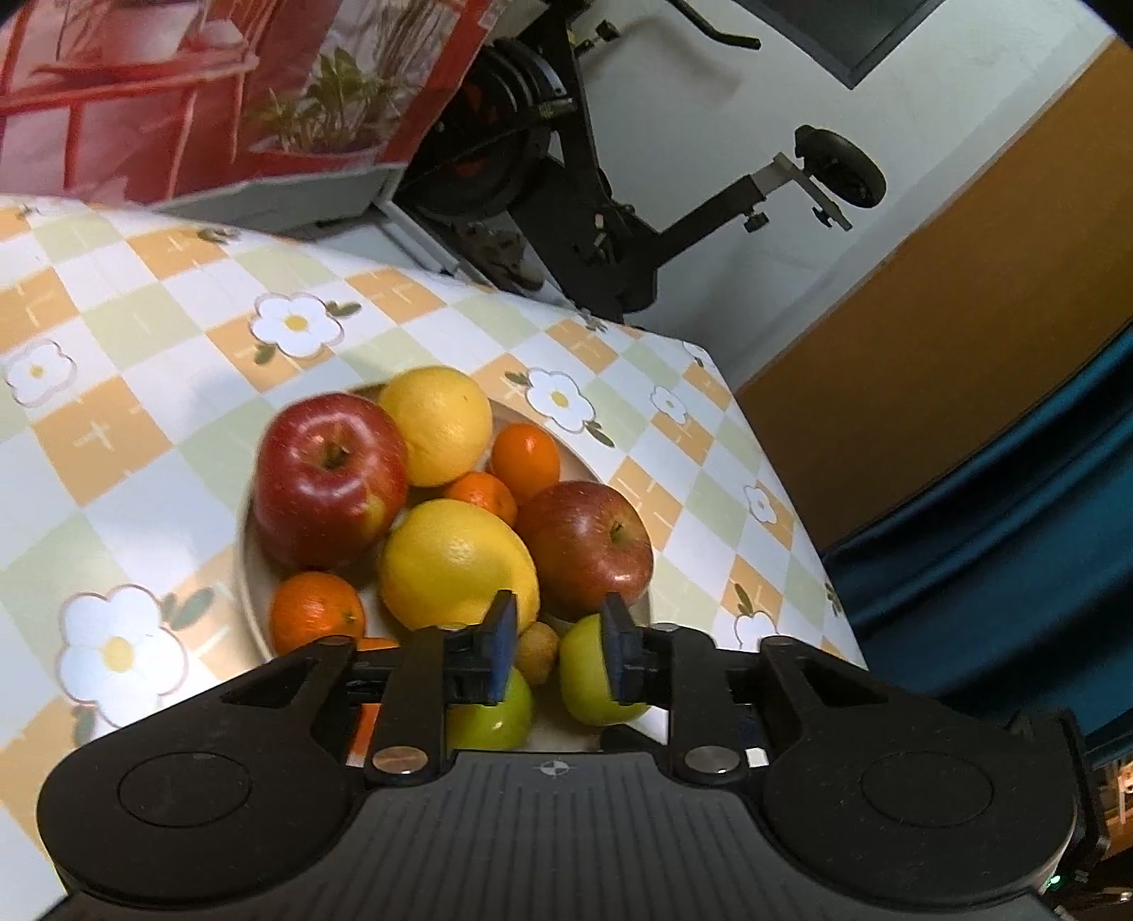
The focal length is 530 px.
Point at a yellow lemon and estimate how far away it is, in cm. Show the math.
Pixel: (442, 414)
Opposite edges: (420, 368), (461, 474)
Size in pixels = sqrt((461 - 420)^2 + (474 - 368)^2) = 114 px
True size: about 5.0 cm
Distance = focal length * true size / size in pixels = 530 * 5.0 / 114 = 23.2 cm
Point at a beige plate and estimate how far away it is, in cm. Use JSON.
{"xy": [257, 577], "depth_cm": 16.8}
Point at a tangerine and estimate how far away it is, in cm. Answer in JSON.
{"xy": [312, 606], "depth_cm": 16.1}
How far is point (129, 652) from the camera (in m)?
0.140
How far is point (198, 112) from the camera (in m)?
0.496
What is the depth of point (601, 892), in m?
0.040
